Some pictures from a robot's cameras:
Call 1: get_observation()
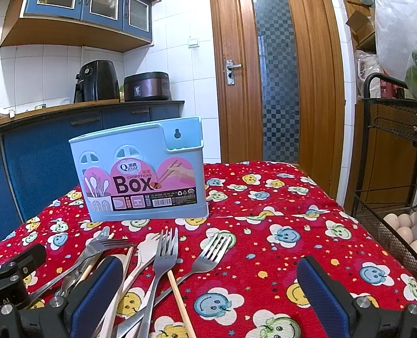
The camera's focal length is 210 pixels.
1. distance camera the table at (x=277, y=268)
Around 17.0 centimetres
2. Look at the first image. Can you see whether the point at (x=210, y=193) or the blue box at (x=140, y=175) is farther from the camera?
The point at (x=210, y=193)
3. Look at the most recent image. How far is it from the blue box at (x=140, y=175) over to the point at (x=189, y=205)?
Around 8.0 centimetres
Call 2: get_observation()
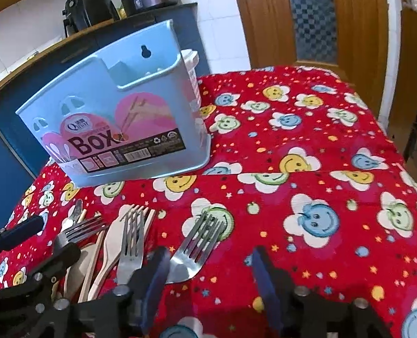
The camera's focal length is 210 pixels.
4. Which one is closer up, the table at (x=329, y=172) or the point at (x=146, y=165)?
The table at (x=329, y=172)
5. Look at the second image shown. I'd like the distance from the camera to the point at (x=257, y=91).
Around 29.7 centimetres
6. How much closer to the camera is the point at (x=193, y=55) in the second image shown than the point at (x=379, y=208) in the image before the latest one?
42.7 centimetres
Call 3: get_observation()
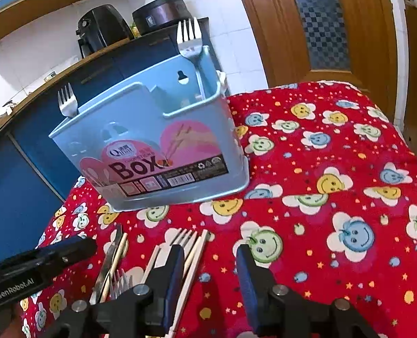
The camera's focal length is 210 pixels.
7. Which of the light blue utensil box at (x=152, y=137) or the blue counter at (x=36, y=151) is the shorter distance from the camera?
The light blue utensil box
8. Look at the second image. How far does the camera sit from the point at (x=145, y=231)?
Around 15.3 centimetres
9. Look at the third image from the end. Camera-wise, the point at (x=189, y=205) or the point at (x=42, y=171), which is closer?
The point at (x=189, y=205)
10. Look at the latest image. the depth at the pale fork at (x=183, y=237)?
Around 17.9 centimetres
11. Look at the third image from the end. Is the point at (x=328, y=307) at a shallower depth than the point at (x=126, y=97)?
Yes
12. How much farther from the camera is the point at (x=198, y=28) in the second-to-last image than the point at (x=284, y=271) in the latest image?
102.6 centimetres
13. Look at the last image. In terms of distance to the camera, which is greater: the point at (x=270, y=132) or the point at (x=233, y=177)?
The point at (x=270, y=132)
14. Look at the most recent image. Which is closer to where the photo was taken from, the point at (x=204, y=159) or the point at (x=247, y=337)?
The point at (x=247, y=337)
